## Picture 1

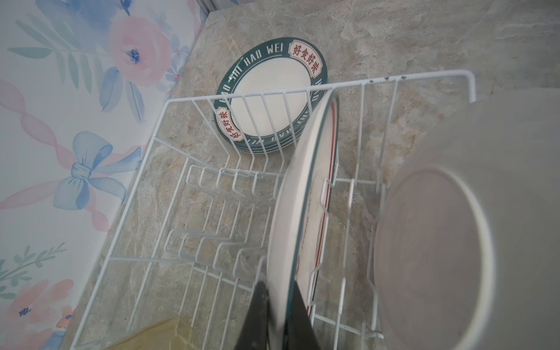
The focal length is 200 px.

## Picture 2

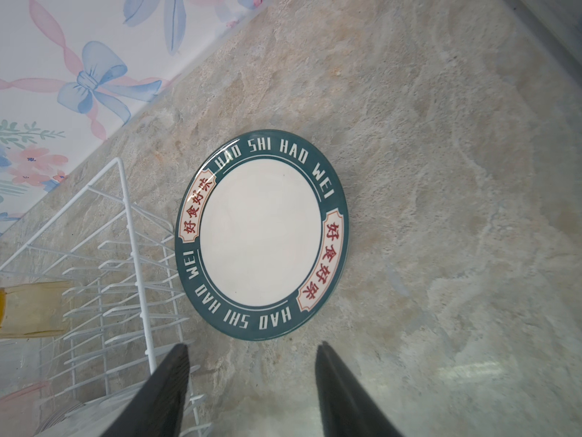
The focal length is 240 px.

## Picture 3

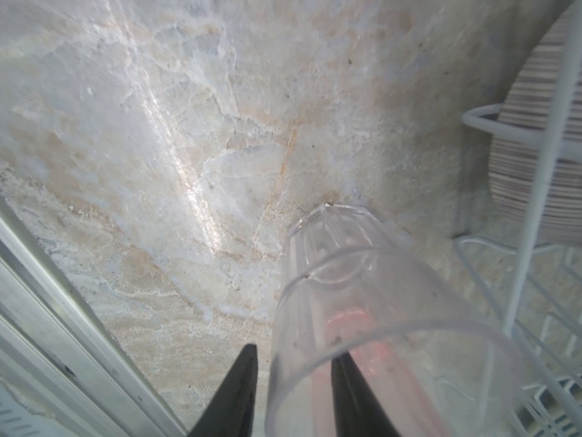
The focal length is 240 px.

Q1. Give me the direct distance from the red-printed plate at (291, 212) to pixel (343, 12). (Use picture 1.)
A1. My estimate is 43.5 centimeters.

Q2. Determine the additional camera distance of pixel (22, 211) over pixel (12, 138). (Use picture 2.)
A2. Roughly 16.2 centimeters farther from the camera.

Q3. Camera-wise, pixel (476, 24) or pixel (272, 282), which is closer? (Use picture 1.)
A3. Pixel (272, 282) sits closer.

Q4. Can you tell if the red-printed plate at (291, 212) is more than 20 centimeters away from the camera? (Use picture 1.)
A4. no

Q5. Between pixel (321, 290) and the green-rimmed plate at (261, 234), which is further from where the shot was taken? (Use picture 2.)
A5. The green-rimmed plate at (261, 234) is further away.

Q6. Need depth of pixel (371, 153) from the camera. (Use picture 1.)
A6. Somewhere near 26.7 centimeters.

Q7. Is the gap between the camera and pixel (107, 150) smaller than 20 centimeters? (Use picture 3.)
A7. yes

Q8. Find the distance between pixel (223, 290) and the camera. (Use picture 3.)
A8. Depth: 16.5 centimeters.

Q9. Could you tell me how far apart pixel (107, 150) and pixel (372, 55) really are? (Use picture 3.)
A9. Approximately 13.3 centimeters.

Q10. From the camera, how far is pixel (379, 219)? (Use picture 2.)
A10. Roughly 24.0 centimeters from the viewpoint.

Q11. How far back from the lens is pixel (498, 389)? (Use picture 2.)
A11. Roughly 19.7 centimeters.

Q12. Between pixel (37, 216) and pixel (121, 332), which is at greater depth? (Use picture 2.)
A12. Pixel (37, 216) sits farther back.

